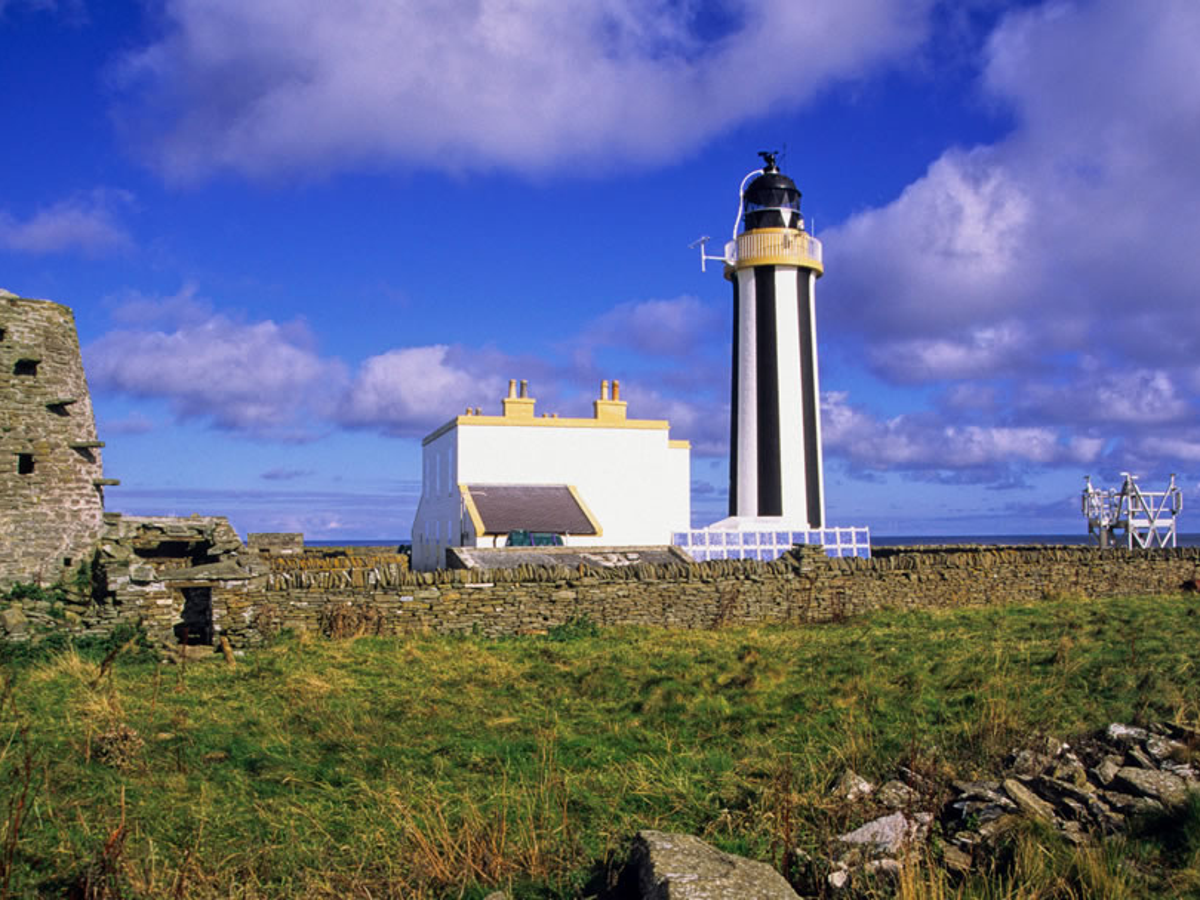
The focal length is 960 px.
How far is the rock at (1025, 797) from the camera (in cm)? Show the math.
Endpoints: (1002, 782), (1054, 820)
Actual size ≈ 45.2 cm
Size in pixels = √((1054 - 1002)² + (820 - 782)²) = 64 px
Depth = focal length × actual size / size in pixels = 960 × 45.2 / 64 = 678.0 cm
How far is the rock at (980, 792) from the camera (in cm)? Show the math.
Endpoints: (951, 785), (1009, 800)
Actual size ≈ 43.1 cm
Size in pixels = √((1009 - 951)² + (800 - 785)²) = 60 px
Depth = focal length × actual size / size in pixels = 960 × 43.1 / 60 = 689.6 cm
